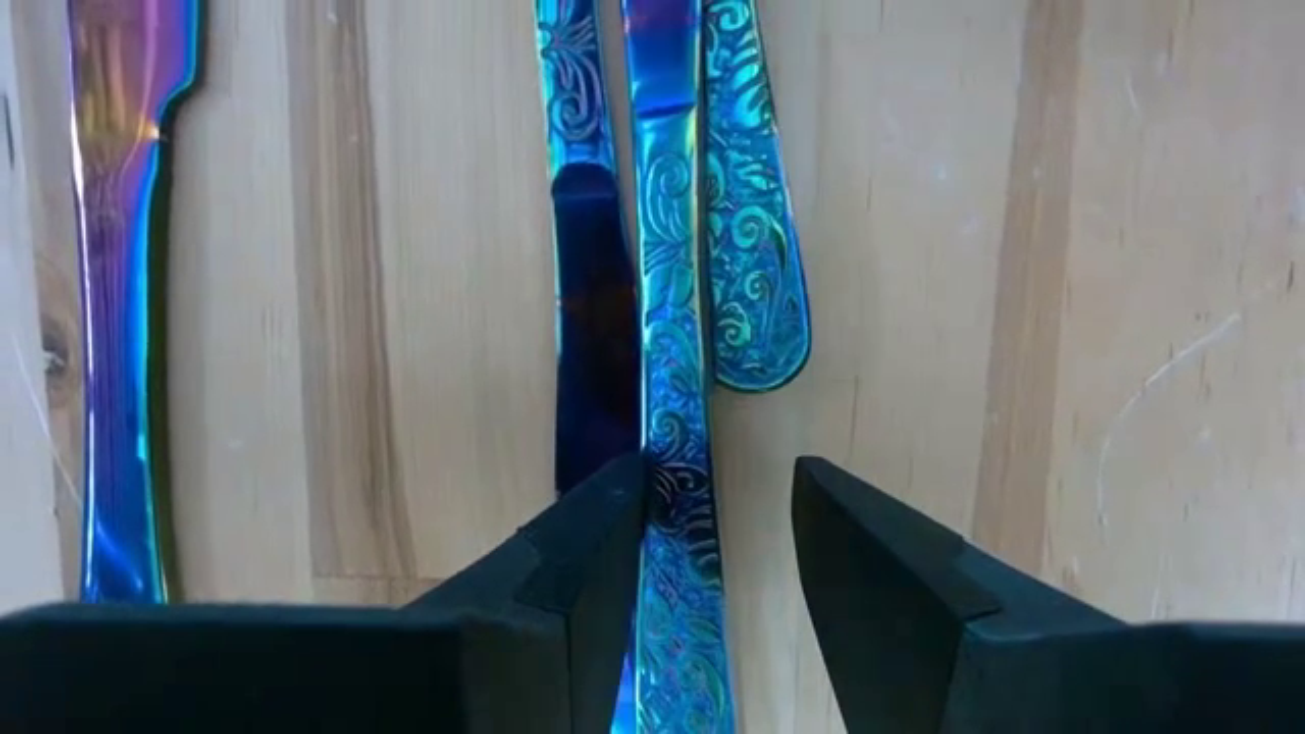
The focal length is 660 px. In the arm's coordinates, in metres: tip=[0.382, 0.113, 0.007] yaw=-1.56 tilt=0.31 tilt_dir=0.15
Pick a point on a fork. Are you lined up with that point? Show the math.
Fork: pixel (125, 306)
Where the gripper would land: (719, 489)
Error right in the image ≈ -0.098 m
Error up in the image ≈ 0.030 m
Image right, in the arm's axes = (cos(yaw), sin(yaw)) = (cos(-1.56), sin(-1.56)) = (0.011, -1.000)
Image up, in the arm's axes = (-sin(yaw), cos(yaw)) = (1.000, 0.011)
Move = error right × image right + error up × image up = -0.098 × (0.011, -1.000) + 0.030 × (1.000, 0.011) = (0.029, 0.098) m
Goal = tip + move = (0.382, 0.113) + (0.029, 0.098) = (0.411, 0.211) m
Length of the move = √(0.029² + 0.098²) = 0.102 m
Lined up (within 0.02 m)? 0.102 ≥ 0.02, so no
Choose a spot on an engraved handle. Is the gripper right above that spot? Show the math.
Engraved handle: pixel (673, 368)
Where the gripper would land: (719, 489)
Error right in the image ≈ -0.008 m
Error up in the image ≈ 0.020 m
Image right, in the arm's axes = (cos(yaw), sin(yaw)) = (cos(-1.56), sin(-1.56)) = (0.011, -1.000)
Image up, in the arm's axes = (-sin(yaw), cos(yaw)) = (1.000, 0.011)
Move = error right × image right + error up × image up = -0.008 × (0.011, -1.000) + 0.020 × (1.000, 0.011) = (0.020, 0.008) m
Goal = tip + move = (0.382, 0.113) + (0.020, 0.008) = (0.402, 0.121) m
Length of the move = √(0.020² + 0.008²) = 0.022 m
Lined up (within 0.02 m)? 0.022 ≥ 0.02, so no
